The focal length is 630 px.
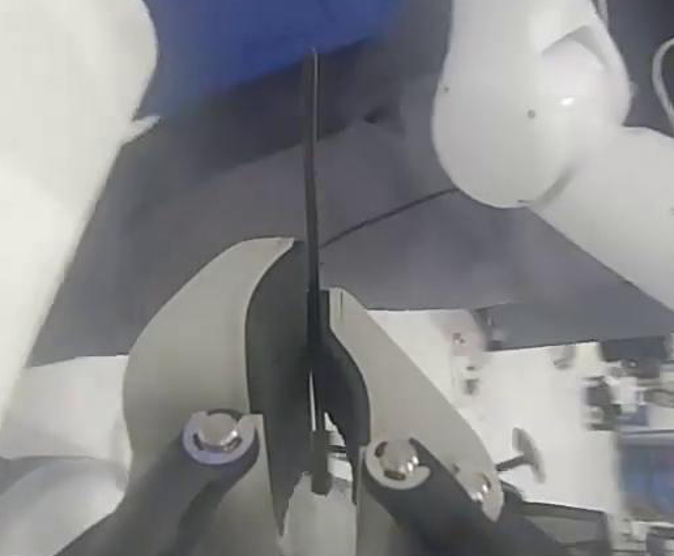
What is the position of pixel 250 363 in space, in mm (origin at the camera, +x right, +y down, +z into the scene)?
(-15, 14, 105)

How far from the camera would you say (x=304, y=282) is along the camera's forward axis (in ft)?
0.422

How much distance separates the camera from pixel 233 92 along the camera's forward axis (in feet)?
2.360

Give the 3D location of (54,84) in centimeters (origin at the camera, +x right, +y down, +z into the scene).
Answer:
(-19.5, -13.4, 42.9)

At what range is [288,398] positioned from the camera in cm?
11.0

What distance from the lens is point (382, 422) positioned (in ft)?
0.324

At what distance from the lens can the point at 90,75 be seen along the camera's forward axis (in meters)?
0.461

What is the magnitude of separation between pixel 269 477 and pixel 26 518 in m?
0.742

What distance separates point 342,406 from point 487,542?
36 millimetres

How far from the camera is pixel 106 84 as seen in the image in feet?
1.553

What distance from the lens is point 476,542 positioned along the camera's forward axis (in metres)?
0.078

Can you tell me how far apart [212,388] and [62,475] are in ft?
2.548

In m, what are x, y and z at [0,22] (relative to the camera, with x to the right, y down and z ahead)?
(-0.216, -0.164, 0.397)

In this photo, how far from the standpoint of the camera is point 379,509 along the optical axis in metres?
0.085

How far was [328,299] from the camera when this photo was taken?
0.125m
